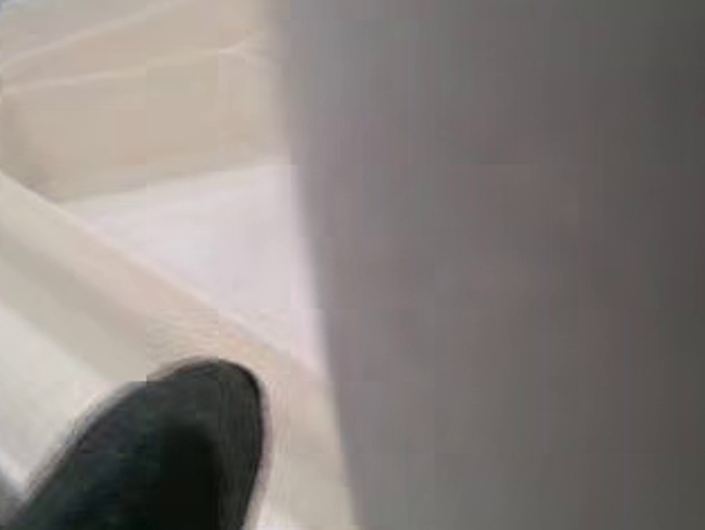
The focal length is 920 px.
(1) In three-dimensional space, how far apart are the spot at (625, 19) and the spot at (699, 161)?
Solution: Approximately 12 millimeters
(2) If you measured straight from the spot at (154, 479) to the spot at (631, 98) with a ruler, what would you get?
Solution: Approximately 47 millimeters
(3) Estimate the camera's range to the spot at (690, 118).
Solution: Approximately 63 millimeters
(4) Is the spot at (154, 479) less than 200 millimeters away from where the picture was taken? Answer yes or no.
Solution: Yes
